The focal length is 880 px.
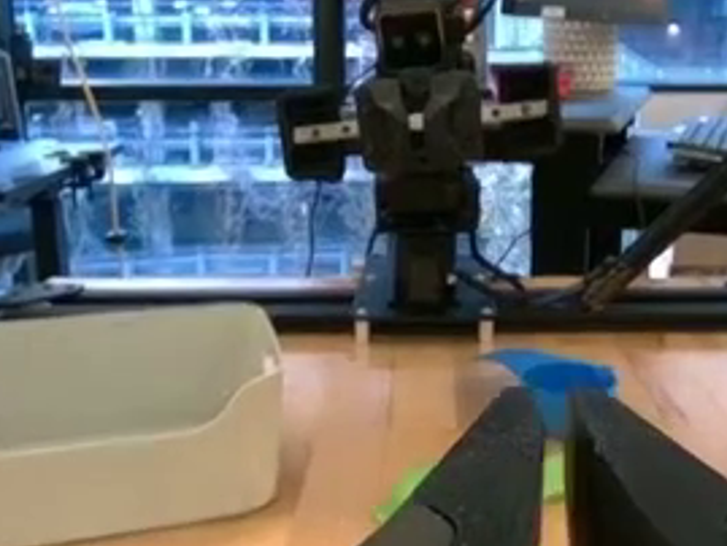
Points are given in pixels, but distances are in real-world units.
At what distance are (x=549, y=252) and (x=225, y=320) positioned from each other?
0.618m

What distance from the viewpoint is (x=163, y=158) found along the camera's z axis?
137.40 inches

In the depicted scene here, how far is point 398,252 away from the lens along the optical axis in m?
0.764

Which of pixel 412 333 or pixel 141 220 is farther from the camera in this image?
pixel 141 220

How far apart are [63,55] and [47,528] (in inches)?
130.62

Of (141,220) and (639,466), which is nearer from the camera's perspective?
(639,466)

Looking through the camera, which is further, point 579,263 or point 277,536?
point 579,263

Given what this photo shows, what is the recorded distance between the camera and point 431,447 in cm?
55.9

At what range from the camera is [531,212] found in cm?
112.3

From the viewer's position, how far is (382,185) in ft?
2.407

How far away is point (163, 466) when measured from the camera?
0.468 m

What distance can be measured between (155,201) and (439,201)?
2.930 metres

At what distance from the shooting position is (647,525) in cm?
6.9

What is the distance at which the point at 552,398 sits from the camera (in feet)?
1.821

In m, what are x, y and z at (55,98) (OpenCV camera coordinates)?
(-1.170, -0.672, 3.519)

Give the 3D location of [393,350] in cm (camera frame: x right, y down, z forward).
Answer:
(2.7, 6.4, 72.7)
